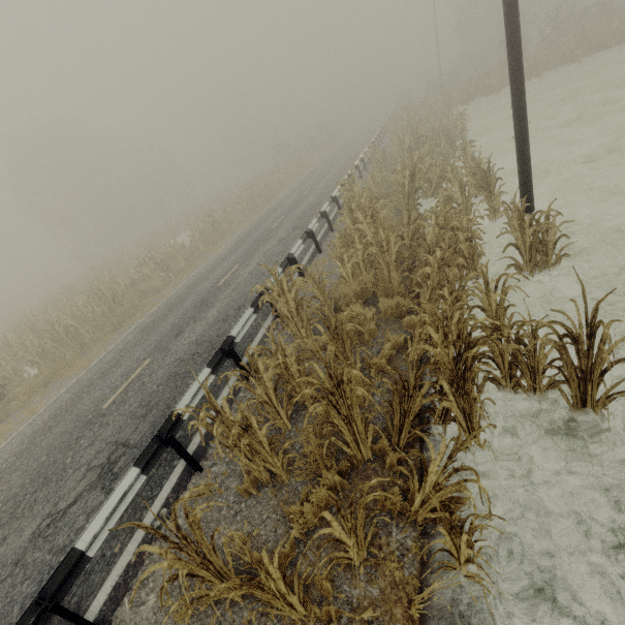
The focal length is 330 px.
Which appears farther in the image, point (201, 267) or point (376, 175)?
point (201, 267)

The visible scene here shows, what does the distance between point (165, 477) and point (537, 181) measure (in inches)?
528

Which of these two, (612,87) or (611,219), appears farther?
(612,87)

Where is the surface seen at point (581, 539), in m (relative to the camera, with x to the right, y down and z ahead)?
(2.63, 2.23, 3.29)

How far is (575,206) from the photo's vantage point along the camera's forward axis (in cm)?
862

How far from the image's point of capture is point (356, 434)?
13.4 ft

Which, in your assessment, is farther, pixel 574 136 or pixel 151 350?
pixel 574 136

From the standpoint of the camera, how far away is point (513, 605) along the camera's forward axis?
3091mm

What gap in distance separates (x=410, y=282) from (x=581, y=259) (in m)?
3.34

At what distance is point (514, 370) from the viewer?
451 centimetres

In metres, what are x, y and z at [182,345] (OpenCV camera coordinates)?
(-3.64, 0.91, 9.23)

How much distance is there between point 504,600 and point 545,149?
15.8 m

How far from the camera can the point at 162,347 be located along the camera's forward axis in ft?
31.7

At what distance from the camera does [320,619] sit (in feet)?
10.0

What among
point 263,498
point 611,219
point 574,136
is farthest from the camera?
point 574,136

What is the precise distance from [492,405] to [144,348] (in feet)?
31.3

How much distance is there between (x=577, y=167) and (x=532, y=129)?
299 inches

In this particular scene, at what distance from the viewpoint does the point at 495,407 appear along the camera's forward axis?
4.79 m

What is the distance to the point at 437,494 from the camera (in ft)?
10.8

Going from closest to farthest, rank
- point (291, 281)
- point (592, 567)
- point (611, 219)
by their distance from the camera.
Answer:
1. point (592, 567)
2. point (291, 281)
3. point (611, 219)
